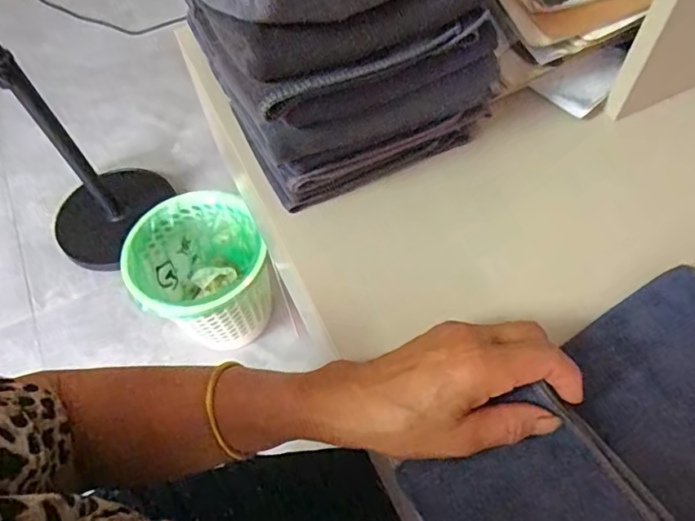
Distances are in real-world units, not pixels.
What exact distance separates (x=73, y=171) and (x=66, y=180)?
0.03 meters

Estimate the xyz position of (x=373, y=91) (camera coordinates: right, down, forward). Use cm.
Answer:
(1.7, -10.8, 33.1)

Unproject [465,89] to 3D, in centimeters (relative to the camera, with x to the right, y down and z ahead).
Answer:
(8.4, -12.2, 36.7)

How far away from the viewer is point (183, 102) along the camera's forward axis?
1463 millimetres

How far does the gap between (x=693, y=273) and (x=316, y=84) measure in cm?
27.7

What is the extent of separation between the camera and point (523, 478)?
0.28 metres

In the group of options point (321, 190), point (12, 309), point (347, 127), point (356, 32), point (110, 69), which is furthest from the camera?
point (110, 69)

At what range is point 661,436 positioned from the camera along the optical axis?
29.8 cm

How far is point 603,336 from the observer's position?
32.7cm

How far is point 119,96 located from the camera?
1622 millimetres

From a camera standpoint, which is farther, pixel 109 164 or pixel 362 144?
pixel 109 164

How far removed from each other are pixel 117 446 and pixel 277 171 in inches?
7.91

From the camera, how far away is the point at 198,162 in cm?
147.0

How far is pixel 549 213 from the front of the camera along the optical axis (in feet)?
3.50

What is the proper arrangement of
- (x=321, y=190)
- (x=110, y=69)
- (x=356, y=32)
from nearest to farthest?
(x=356, y=32) → (x=321, y=190) → (x=110, y=69)

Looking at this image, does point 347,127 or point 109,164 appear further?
point 109,164

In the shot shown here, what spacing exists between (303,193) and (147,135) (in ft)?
4.33

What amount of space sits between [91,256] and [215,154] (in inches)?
16.39

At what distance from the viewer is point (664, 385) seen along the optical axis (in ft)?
1.02

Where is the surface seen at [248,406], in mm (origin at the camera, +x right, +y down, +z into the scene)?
(-57, 85, 304)

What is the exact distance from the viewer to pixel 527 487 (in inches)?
10.91

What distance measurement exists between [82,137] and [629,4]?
1.58 m

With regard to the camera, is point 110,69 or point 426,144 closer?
point 426,144
